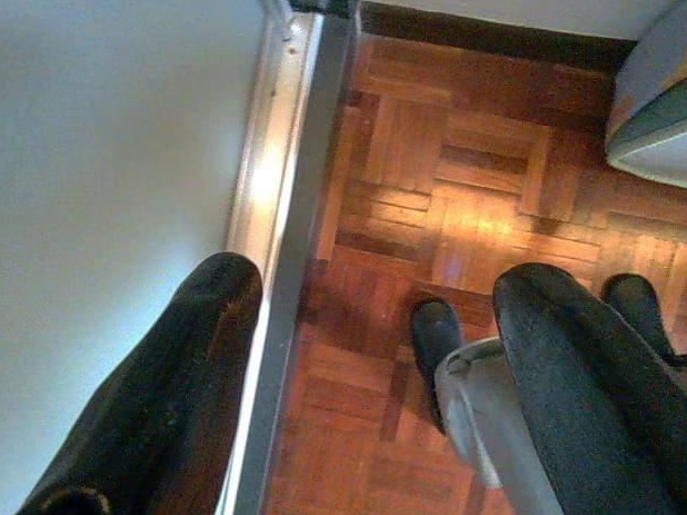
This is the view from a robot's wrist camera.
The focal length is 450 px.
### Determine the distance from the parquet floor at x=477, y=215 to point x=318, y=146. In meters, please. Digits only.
0.245

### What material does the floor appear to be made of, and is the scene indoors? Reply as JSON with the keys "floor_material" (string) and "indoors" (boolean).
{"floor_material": "wood", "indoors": true}

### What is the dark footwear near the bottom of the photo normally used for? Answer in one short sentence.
It is worn to cover and protect the feet.

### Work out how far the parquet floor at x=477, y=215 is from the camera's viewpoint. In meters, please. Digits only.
0.644

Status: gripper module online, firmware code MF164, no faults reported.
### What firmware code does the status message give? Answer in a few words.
Firmware code MF164

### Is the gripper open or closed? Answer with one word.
Open

